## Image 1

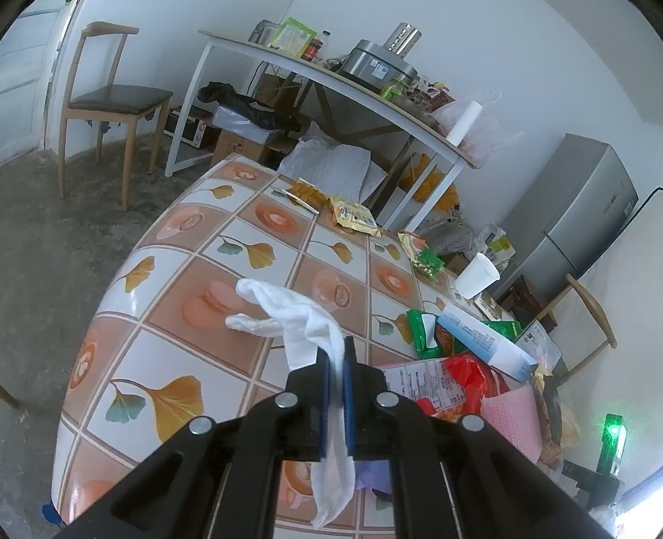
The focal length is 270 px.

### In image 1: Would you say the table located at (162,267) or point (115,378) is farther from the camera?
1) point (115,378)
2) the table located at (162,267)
2

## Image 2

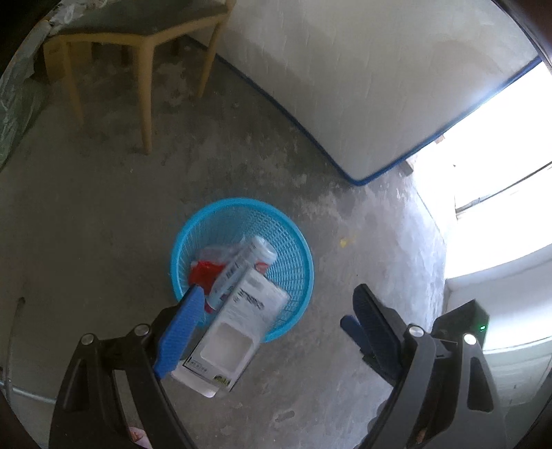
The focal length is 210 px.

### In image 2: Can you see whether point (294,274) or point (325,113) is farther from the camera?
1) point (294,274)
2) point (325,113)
2

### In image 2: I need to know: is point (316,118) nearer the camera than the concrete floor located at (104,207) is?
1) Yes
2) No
2

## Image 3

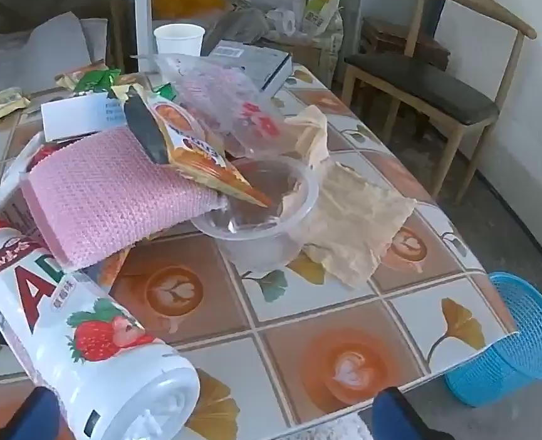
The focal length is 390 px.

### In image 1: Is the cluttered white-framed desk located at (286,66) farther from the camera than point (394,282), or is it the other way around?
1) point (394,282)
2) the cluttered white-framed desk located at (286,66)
2

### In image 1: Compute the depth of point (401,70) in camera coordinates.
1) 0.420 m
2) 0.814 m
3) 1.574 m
2

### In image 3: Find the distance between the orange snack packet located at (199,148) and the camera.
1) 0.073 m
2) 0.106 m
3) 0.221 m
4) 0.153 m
3

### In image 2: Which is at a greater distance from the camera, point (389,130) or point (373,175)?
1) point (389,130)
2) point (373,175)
2

